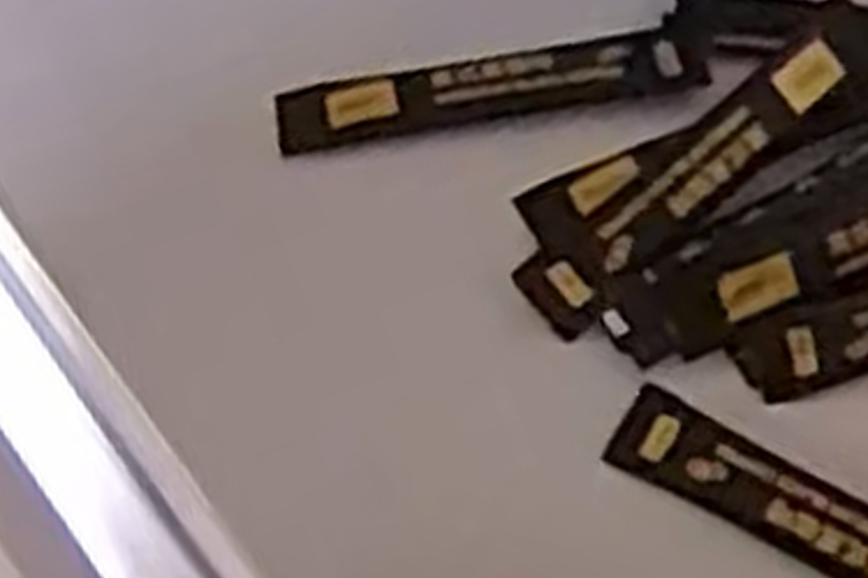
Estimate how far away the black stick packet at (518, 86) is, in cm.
50.6
